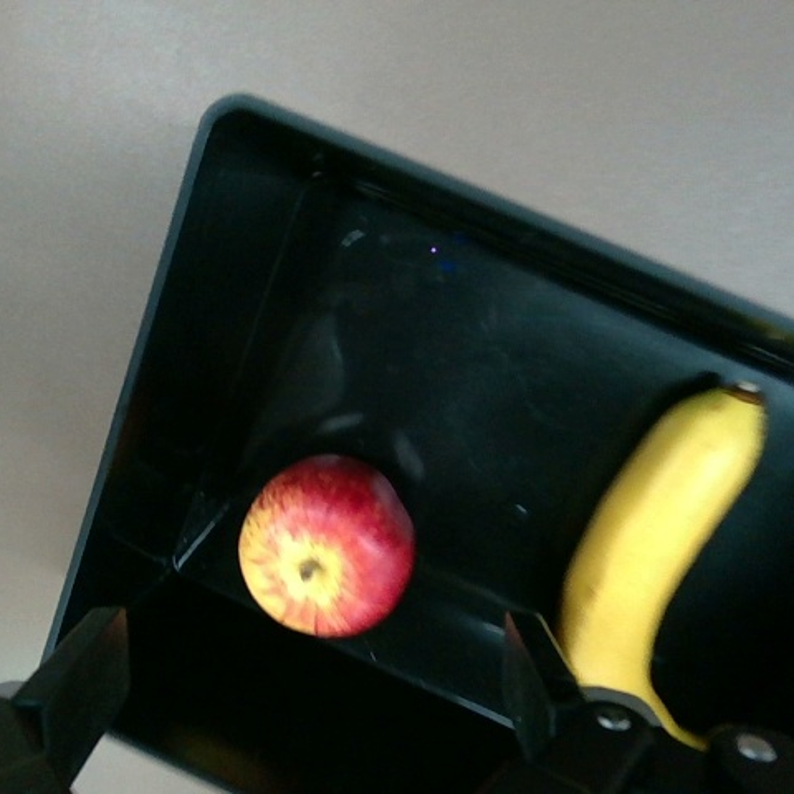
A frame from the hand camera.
**Which way should a virtual pan shift the view, right or left, so that the banana drifts toward the edge?
(A) left
(B) right**
(A)

**To find the banana in the image after spotting the apple, should I look left or right?
(A) left
(B) right**
(B)

